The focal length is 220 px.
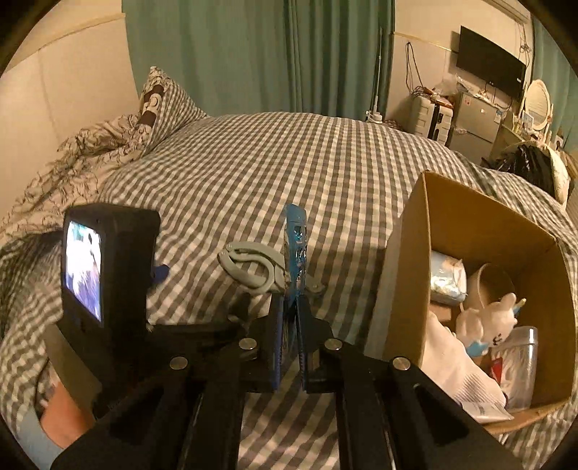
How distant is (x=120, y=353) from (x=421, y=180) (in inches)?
8.68

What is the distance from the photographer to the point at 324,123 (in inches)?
18.03

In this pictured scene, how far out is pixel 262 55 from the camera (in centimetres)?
117.9

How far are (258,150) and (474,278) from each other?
403 mm

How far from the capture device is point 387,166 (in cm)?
34.1

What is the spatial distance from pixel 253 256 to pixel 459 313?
0.247 m

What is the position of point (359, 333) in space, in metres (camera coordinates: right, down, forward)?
(0.065, 0.084, 0.187)

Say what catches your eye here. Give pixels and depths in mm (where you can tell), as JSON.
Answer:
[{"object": "pillow", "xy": [163, 105], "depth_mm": 418}, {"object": "clear container", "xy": [520, 358]}, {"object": "open cardboard box", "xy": [401, 275], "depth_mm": 138}, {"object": "bed", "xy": [289, 163], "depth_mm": 362}, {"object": "small white plush toy", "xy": [484, 318]}, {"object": "pale packet", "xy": [446, 278], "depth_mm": 182}]

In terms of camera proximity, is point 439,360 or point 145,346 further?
point 439,360

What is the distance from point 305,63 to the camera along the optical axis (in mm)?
1547

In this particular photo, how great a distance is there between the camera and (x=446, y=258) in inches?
7.72

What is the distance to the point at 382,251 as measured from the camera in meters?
0.241

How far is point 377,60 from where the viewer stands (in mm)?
1345

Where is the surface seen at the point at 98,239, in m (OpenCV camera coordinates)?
(-0.089, -0.002, 0.076)

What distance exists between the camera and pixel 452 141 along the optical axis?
48.22 inches

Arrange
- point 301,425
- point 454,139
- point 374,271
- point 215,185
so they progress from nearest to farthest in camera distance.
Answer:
1. point 301,425
2. point 374,271
3. point 215,185
4. point 454,139

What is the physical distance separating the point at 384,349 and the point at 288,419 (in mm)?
106

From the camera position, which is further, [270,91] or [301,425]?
[270,91]
